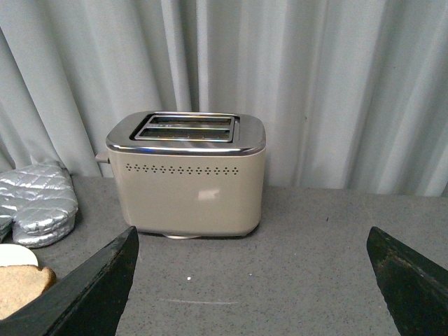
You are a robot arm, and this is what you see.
Prompt: How would you describe where the bread at (24, 283) is, relative to the fingers, on all three gripper axes? A rough figure will do.
Response: left by 30cm, down by 27cm, forward by 19cm

Prompt: How big is the gap between the gripper tips and the toaster at (189, 169)? A rough figure will do.
Response: 32cm

